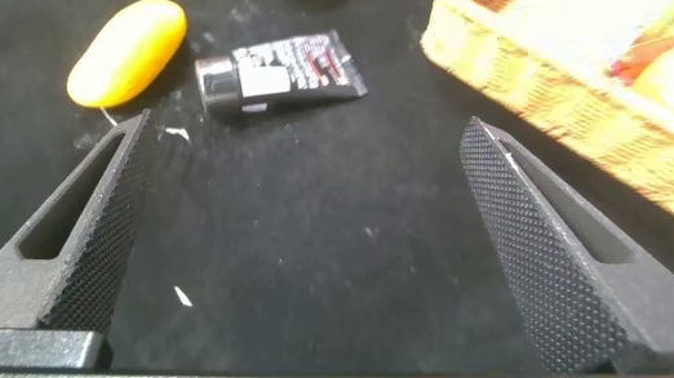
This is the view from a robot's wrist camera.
wondering how long the mango is
Measure in inches. A rough figure will do.

~5 in

Planning a pinch grasp: is the mango narrower than the 5 in finger gap? (yes/no)

Yes

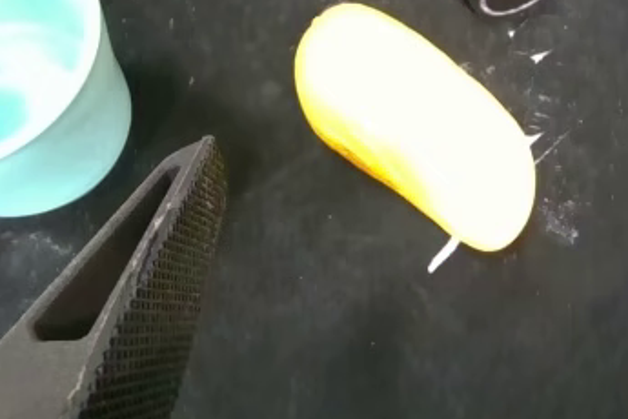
wondering how long the long yellow mango is
Measure in inches. A rough figure will do.

~5 in

Planning a pinch grasp: is the long yellow mango narrower than the 4 in finger gap? (yes/no)

Yes

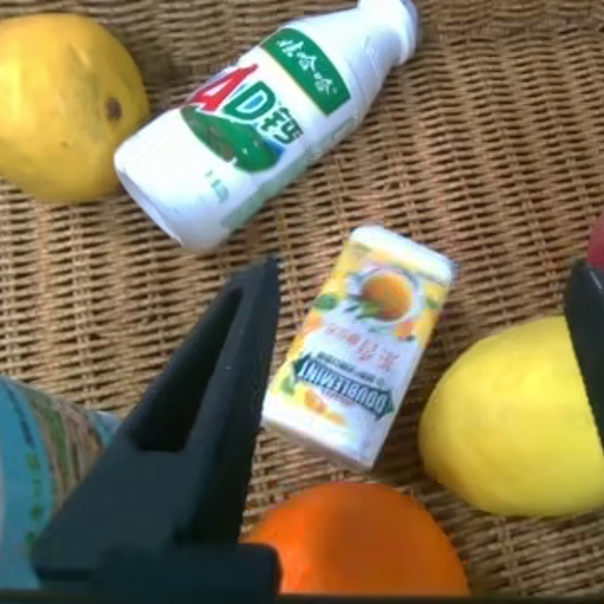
wondering how long the small juice carton is
Measure in inches. A rough figure will do.

~3 in

Planning a pinch grasp: is the small juice carton narrower than the 0.79 in finger gap? (yes/no)

No

